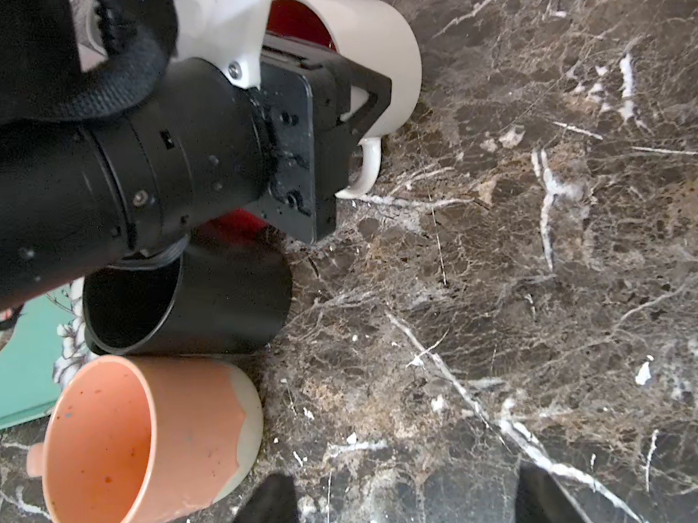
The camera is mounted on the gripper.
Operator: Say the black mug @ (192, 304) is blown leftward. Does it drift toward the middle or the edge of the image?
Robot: the edge
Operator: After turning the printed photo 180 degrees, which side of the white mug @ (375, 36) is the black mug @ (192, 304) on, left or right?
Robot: right
